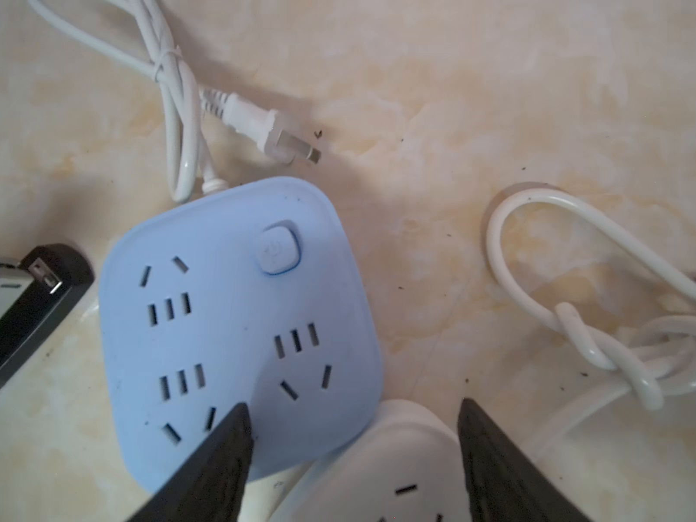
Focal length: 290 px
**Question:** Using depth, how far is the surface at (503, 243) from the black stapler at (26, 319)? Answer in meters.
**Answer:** Just about 0.220 meters.

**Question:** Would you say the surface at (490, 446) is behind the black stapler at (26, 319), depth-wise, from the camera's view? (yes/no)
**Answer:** no

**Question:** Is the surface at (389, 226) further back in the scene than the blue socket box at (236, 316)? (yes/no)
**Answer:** yes

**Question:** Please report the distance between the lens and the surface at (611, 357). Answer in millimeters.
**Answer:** Its depth is about 106 millimeters.

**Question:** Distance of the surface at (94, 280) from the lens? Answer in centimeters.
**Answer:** That's 14.5 centimeters.

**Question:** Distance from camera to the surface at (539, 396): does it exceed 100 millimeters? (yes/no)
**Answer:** yes

